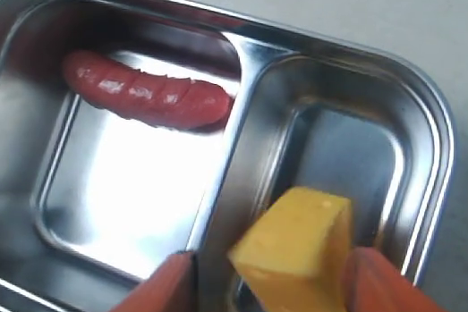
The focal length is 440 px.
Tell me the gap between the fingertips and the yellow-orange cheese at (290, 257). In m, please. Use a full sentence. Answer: The gap between the jaw tips and the yellow-orange cheese at (290, 257) is about 0.037 metres.
